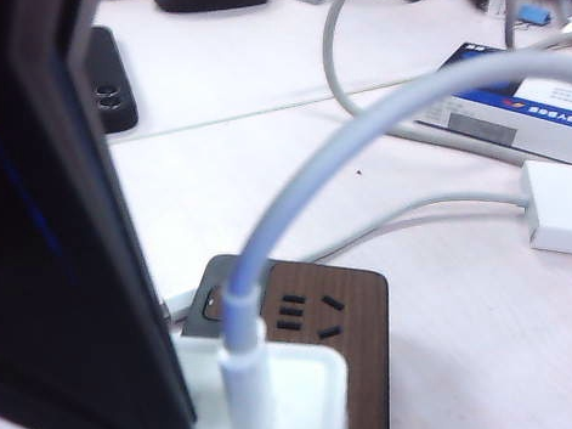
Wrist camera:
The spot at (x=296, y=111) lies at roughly 15.2 inches from the camera.
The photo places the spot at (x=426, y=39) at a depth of 19.3 inches.
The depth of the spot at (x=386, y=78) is 16.9 inches.
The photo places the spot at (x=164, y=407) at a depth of 3.2 inches.
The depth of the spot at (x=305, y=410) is 3.6 inches.
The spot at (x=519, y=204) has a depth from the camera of 11.7 inches.
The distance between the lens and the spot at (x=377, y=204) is 11.9 inches.
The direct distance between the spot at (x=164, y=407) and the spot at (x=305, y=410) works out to 0.9 inches.
